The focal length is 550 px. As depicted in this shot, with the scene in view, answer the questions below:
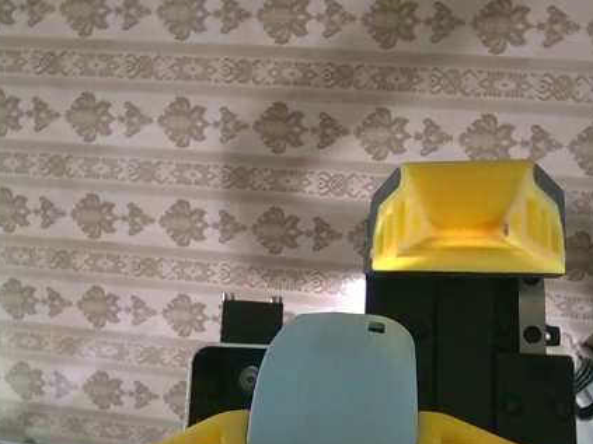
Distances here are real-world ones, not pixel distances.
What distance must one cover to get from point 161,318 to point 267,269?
18.4 cm

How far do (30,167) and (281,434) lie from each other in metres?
0.842

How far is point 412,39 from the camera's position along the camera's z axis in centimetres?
68.4

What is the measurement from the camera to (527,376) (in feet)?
0.565

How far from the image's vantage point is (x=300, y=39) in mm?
710

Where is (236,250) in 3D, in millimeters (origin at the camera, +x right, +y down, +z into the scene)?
(-85, 40, 786)

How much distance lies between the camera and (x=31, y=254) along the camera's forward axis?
0.848 meters

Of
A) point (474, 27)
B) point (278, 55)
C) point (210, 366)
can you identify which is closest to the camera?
point (210, 366)

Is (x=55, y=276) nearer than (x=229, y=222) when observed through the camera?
No

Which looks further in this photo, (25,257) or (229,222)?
(25,257)

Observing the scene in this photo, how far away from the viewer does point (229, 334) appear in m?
0.198

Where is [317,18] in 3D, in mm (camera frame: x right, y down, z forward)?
(27, -258, 700)

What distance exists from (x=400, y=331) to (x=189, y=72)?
707mm

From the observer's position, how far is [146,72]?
0.756 metres

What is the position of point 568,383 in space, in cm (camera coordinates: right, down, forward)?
(8.7, 5.2, 16.9)

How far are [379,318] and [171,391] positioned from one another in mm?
827

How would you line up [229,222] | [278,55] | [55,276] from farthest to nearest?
[55,276] → [229,222] → [278,55]

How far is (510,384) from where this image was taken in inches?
6.77

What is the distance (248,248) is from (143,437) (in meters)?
0.371

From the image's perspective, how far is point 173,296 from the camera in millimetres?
819

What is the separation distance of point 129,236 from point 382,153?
1.259ft

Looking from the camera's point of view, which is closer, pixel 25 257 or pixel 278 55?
pixel 278 55

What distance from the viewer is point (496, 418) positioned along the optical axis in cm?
16.8
